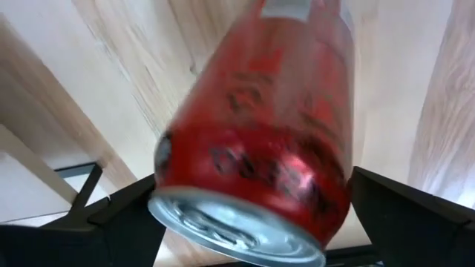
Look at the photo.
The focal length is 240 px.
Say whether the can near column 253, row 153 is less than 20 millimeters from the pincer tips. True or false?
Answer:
False
